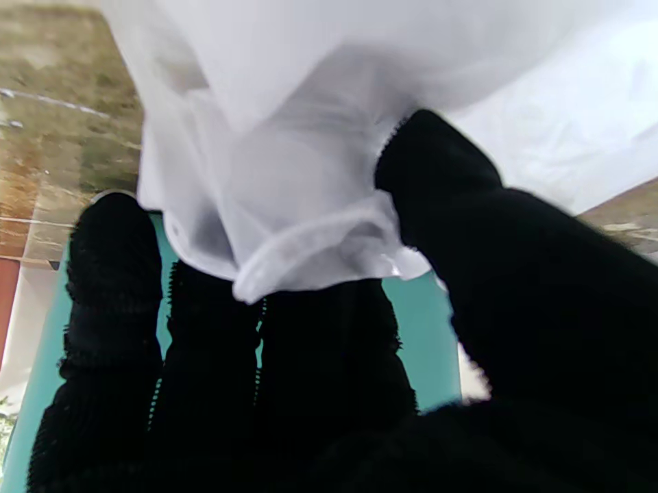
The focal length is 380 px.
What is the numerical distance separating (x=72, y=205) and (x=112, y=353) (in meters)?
0.127

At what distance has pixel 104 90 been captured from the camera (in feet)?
0.278

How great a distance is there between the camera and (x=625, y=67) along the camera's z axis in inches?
3.13

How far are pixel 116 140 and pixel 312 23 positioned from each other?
7.9 cm

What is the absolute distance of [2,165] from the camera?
131 mm

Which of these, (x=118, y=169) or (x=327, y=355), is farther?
(x=118, y=169)

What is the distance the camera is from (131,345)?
0.310 feet

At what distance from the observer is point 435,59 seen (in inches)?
2.93

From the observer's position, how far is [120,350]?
0.093 m

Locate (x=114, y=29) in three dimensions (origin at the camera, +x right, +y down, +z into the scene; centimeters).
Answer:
(-4.0, -4.1, 6.6)

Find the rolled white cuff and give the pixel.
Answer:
(297, 253)

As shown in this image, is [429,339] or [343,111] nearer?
[343,111]

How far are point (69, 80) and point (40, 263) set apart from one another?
442 mm

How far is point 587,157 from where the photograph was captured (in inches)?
4.26

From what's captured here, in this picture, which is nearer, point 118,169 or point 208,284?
point 208,284

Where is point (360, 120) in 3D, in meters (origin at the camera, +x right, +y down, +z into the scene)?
(0.007, -0.028, 0.085)

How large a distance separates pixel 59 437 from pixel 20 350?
430 mm

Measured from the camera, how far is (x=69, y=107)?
0.302 ft
